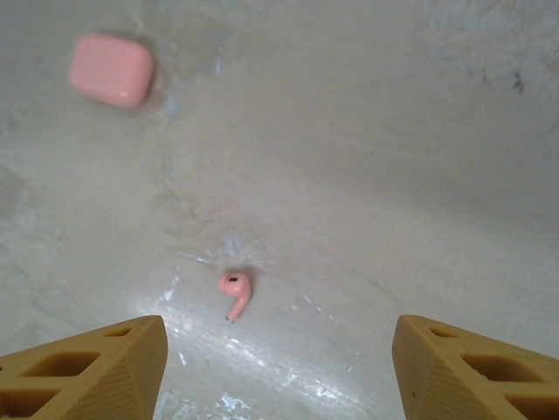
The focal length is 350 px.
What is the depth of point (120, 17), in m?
0.253
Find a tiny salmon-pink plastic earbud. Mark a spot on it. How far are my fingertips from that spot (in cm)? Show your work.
Where the fingertips would meet: pixel (279, 332), depth ≈ 9.4 cm
Tiny salmon-pink plastic earbud: pixel (233, 284), depth ≈ 21.4 cm
Forward = object depth − fingertip depth = 21.4 − 9.4 = 12.0 cm
Right of the fingertips ≈ -2.8 cm
Down from the fingertips ≈ 1.4 cm
Straight-line distance = √(forward² + right² + down²) = √(12.0² + (-2.8)² + 1.4²) = 12.4 cm
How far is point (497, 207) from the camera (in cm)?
19.3
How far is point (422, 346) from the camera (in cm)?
7.7
